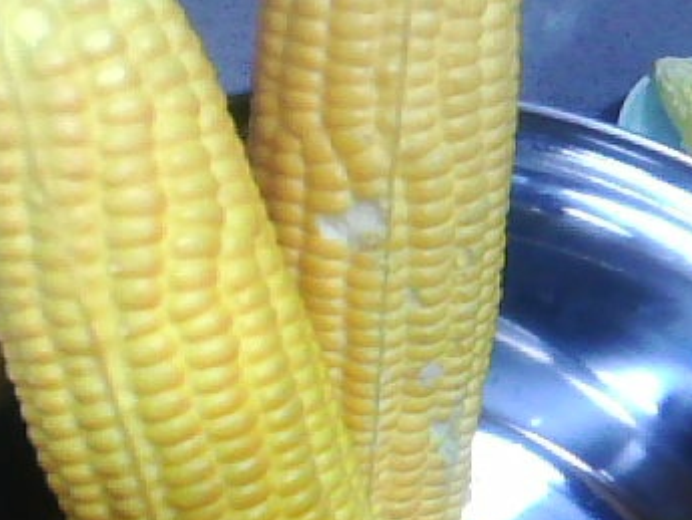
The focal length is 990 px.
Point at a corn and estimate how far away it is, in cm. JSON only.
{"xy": [163, 356], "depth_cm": 14.1}
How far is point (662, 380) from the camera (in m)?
0.235
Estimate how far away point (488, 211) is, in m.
0.176
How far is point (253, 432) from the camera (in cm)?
15.0
